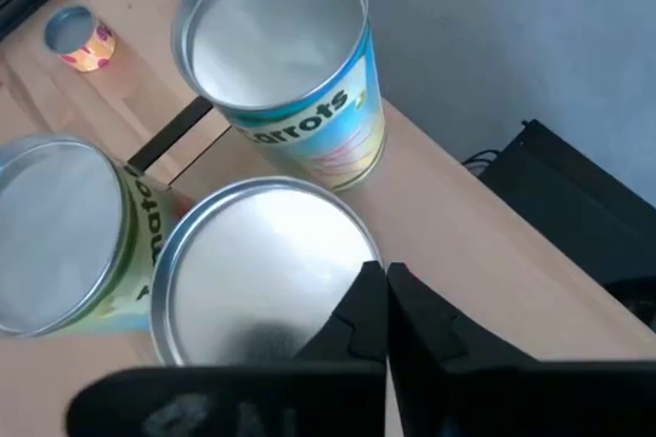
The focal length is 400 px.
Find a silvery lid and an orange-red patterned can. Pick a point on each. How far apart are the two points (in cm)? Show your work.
Silvery lid: pixel (41, 188), depth ~ 13.1 cm
Orange-red patterned can: pixel (79, 38), depth ~ 43.0 cm
Difference across the image ~ 26.9 cm
Depth difference = 43.0 - 13.1 = 29.9 cm
Total distance = sqrt(difference across the image**2 + depth difference**2) = sqrt(26.9**2 + 29.9**2) = 40.2 cm
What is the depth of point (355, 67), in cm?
12.9
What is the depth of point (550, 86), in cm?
123.0
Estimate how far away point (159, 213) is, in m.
0.148
